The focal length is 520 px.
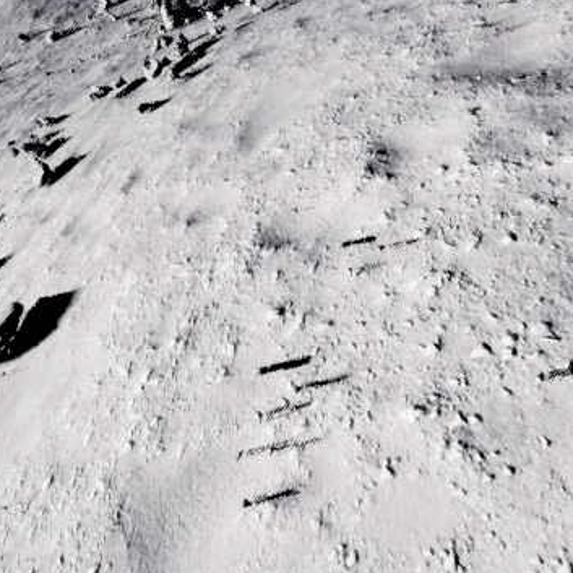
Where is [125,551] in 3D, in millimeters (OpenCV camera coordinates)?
(-820, 1369, 2787)

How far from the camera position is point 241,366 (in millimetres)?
3252

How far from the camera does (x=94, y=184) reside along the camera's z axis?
803 centimetres

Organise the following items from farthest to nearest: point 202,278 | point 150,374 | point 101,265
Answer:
point 101,265 > point 202,278 > point 150,374

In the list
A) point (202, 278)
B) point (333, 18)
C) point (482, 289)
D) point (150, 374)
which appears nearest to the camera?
point (482, 289)

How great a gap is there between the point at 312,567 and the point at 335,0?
354 inches

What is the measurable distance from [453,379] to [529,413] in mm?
373

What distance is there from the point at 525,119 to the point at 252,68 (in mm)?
5367

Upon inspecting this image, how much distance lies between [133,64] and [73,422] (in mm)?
18412

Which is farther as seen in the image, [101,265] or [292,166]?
[101,265]

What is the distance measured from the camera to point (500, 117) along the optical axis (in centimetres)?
359

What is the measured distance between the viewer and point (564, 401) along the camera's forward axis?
199 cm

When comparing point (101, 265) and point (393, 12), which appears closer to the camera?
point (101, 265)

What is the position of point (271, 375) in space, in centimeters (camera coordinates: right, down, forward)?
(-7, 51, 303)

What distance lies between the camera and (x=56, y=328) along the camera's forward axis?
206 inches

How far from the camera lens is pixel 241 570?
231cm

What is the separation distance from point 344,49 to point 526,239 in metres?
4.58

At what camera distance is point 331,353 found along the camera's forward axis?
2870mm

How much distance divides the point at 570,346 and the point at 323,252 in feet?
5.85

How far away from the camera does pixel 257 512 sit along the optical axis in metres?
2.46

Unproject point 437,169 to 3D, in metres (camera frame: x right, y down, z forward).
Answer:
(1.06, -0.81, 3.52)

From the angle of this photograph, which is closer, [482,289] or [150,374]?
[482,289]

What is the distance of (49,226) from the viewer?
25.9ft
